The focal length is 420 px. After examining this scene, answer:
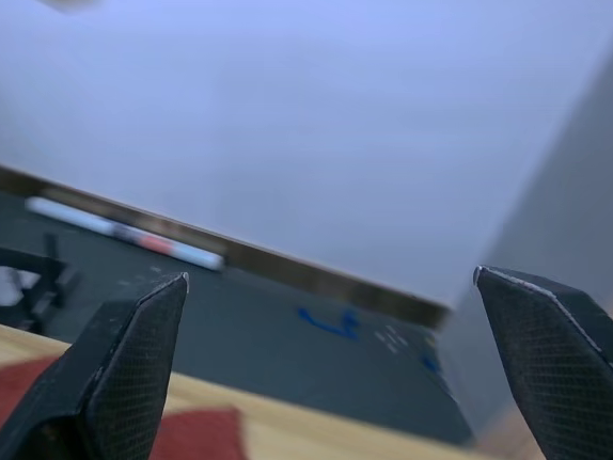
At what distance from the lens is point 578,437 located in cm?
6.8

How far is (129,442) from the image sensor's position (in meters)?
0.068

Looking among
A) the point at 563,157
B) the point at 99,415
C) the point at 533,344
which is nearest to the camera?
the point at 99,415

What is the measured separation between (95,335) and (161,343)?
1.8 cm

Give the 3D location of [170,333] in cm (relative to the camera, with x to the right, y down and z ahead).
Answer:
(-3.0, 2.3, 9.1)

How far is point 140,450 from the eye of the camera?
0.073 meters

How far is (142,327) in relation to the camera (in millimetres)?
75

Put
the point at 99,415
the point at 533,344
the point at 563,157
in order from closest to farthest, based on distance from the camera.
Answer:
the point at 99,415
the point at 533,344
the point at 563,157

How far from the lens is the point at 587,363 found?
0.065 meters

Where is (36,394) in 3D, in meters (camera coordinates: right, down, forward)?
(-0.039, 0.024, 0.059)

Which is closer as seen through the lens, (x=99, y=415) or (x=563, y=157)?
(x=99, y=415)

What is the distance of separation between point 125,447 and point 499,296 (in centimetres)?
8.2

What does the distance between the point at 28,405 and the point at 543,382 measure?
8.6cm

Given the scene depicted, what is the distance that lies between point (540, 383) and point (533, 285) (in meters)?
0.018

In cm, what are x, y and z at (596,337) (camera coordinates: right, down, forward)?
(4.6, 1.7, 6.6)

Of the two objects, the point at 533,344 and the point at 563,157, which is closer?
the point at 533,344

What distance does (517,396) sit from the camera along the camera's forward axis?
3.43 inches

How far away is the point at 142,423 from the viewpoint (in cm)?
7.4

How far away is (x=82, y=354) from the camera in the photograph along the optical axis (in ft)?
0.210

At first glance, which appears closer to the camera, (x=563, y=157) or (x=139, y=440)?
(x=139, y=440)

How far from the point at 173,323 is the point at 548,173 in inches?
39.33

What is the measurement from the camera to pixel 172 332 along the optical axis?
0.093 m
